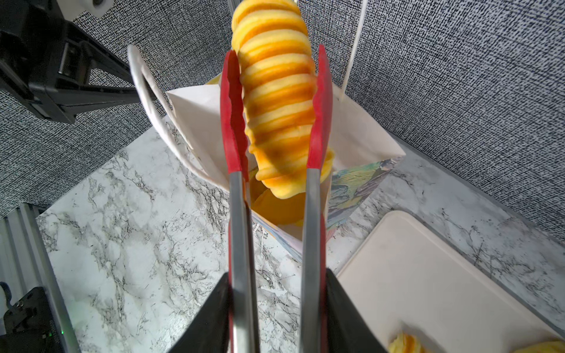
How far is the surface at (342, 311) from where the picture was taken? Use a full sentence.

The distance from the camera to the surface at (342, 311) comes out to 7.0 cm.

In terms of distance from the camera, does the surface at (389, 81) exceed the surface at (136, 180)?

no

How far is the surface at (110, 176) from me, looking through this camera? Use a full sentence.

Measured from the camera, the surface at (110, 176) is 49.6 cm away.

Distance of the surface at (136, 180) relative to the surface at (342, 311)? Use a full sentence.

The surface at (342, 311) and the surface at (136, 180) sit about 55.1 cm from each other.

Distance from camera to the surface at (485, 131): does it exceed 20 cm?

yes

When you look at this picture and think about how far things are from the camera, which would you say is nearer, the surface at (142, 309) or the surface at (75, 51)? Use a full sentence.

When the surface at (142, 309) and the surface at (75, 51) are compared by distance to the camera, the closer is the surface at (75, 51).

